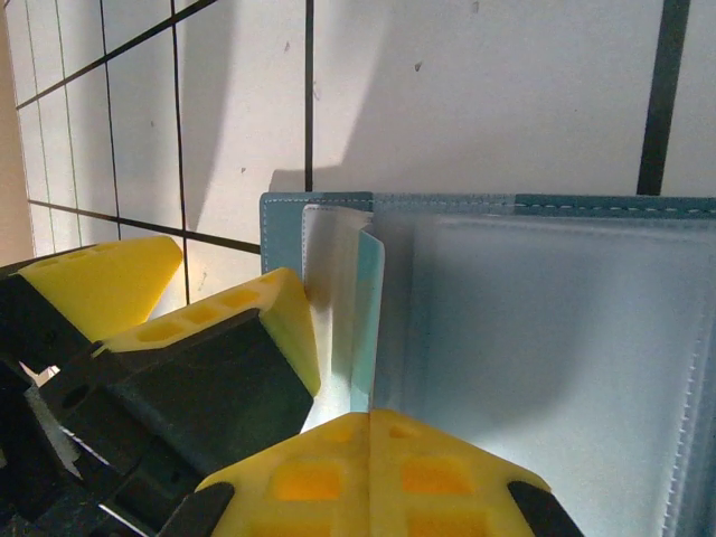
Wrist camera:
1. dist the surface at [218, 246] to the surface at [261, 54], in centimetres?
8.4 cm
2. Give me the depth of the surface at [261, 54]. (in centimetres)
16.1 cm
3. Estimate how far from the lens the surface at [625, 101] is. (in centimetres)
8.3 cm
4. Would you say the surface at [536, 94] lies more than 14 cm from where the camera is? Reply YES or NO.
NO
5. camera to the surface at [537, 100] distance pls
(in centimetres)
9.4 cm
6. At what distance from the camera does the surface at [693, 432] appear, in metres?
0.081 m
